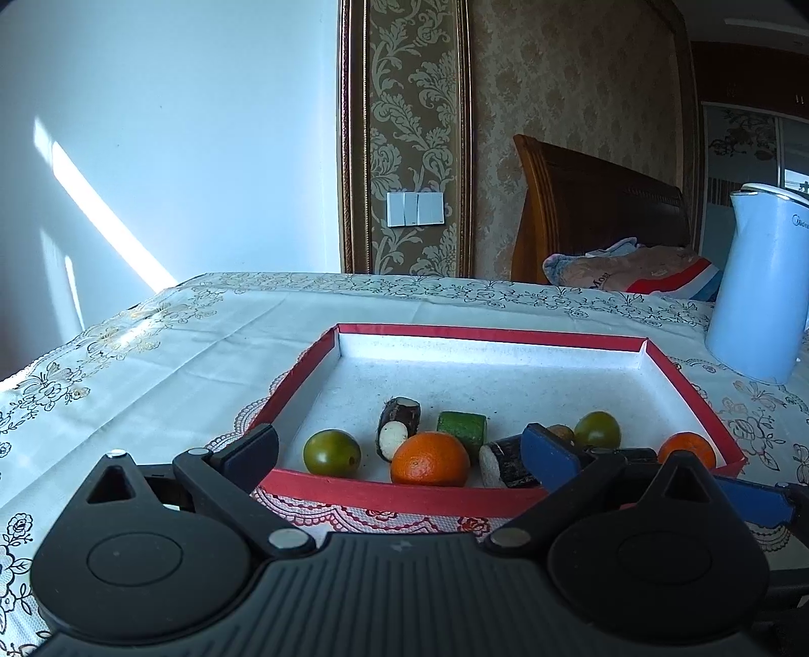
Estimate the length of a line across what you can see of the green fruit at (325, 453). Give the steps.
Physical size ≈ 3.5 cm
Edges: (302, 453), (361, 453)
Apparent size = 361 - 302 = 59 px
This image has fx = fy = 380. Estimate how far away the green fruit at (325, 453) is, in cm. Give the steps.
Depth = focal length × physical size / apparent size = 380 × 3.5 / 59 = 22.5 cm
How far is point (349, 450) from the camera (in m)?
0.215
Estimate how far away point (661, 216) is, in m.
1.699
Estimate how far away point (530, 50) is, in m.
1.032
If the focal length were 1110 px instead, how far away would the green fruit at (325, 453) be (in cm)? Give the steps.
Depth = focal length × physical size / apparent size = 1110 × 3.5 / 59 = 65.8 cm
